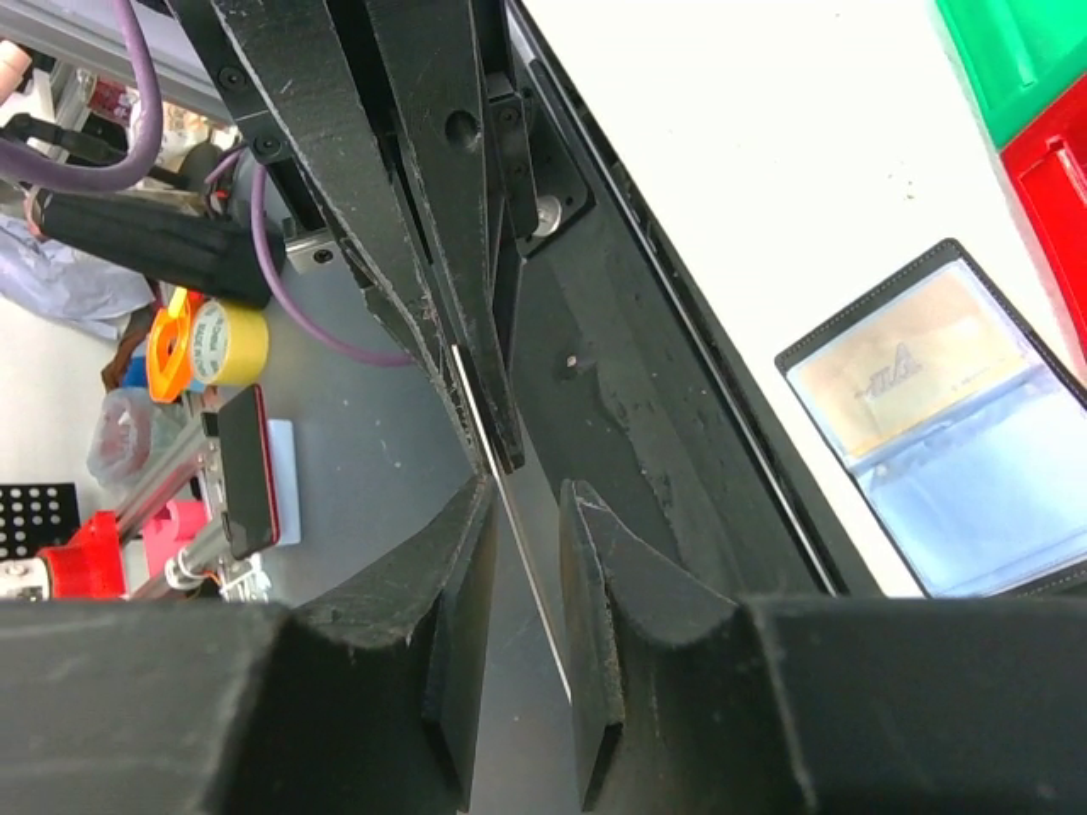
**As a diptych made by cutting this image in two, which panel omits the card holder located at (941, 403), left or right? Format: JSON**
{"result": "left"}

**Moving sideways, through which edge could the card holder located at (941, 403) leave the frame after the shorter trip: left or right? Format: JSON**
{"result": "right"}

